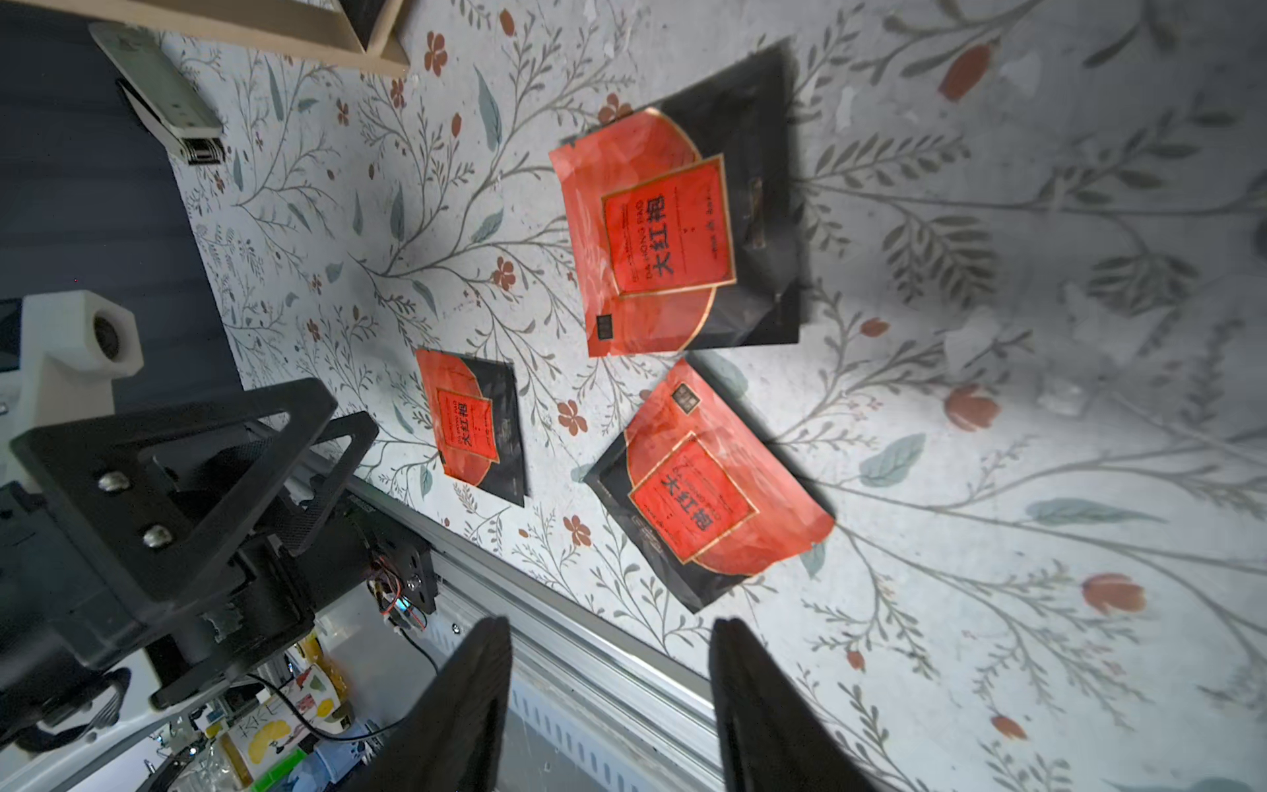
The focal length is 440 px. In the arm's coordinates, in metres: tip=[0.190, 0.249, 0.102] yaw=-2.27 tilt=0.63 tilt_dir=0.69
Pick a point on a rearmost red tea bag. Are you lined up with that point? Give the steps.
Rearmost red tea bag: pixel (672, 233)
Going straight down, the gripper lands at: (759, 462)
Offset right in the image: about -0.040 m
Offset up in the image: about 0.074 m
Image right, in the arm's axes = (cos(yaw), sin(yaw)) = (cos(-2.27), sin(-2.27)) = (-0.644, -0.765)
Image up, in the arm's axes = (-sin(yaw), cos(yaw)) = (0.765, -0.644)
Move = offset right * image right + offset up * image up = -0.040 * (-0.644, -0.765) + 0.074 * (0.765, -0.644) = (0.082, -0.017) m
Target = tip + move = (0.190, 0.249) + (0.082, -0.017) = (0.272, 0.232) m
Distance to move = sqrt(0.082^2 + (-0.017)^2) = 0.084 m
Lined up (within 0.02 m)? 0.084 >= 0.02, so no
